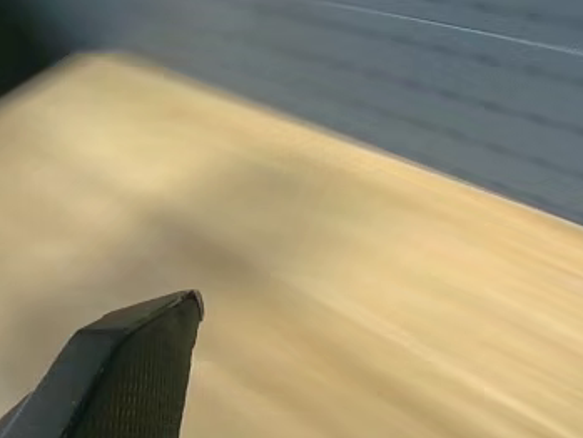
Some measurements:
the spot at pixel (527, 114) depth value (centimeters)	28.9
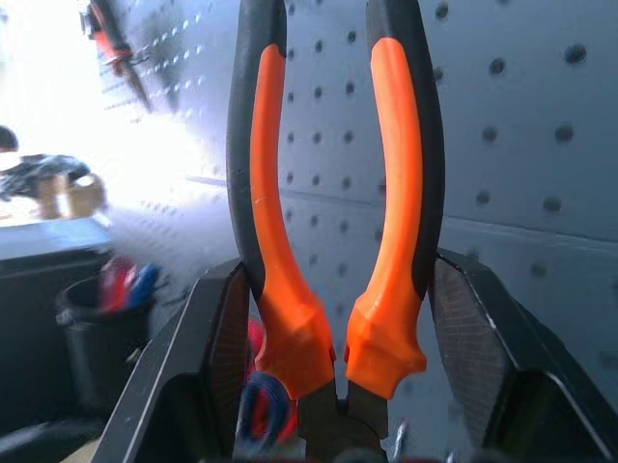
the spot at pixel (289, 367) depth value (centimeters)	8.8
